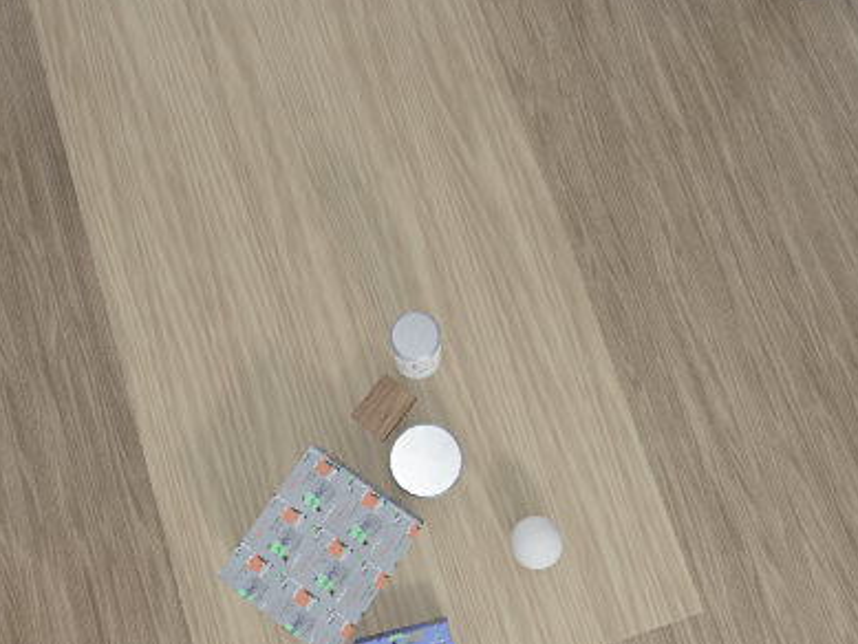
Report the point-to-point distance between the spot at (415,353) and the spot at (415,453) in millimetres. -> 137 millimetres
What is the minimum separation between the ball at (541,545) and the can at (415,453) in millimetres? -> 80 millimetres
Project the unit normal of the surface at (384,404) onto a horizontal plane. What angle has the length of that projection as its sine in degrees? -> 0°
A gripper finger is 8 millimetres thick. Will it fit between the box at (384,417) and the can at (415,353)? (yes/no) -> yes
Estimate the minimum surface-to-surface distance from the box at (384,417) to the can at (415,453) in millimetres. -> 9 millimetres
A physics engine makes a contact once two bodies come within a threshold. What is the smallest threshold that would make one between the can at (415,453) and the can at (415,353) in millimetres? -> 52 millimetres
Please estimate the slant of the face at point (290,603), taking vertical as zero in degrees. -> 90°
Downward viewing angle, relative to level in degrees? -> 78°
